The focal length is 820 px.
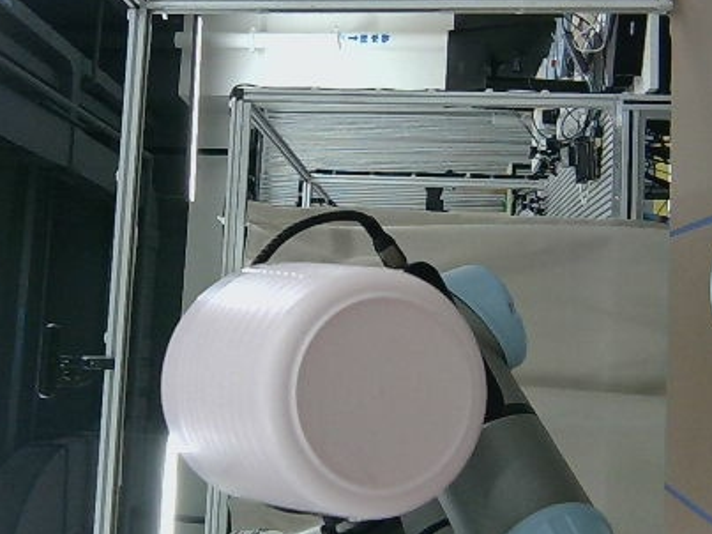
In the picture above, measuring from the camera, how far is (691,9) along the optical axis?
4.154 ft

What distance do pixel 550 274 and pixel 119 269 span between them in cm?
99.0

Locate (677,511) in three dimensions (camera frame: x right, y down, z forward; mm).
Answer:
(477, 364, 1246)

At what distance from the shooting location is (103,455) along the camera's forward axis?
4.554ft

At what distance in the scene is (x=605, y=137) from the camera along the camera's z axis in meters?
2.06

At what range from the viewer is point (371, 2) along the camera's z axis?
139.9 cm

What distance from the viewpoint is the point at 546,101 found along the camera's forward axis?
6.656 feet

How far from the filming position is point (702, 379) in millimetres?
1158

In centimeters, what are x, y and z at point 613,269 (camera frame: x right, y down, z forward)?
(58.4, 0.6, 188.9)

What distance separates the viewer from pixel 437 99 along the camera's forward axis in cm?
207.3

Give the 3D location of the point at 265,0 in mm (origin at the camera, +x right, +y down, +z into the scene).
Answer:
(-158, -466, 1419)

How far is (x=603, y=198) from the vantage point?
6.778 feet

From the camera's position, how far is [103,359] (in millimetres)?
1385
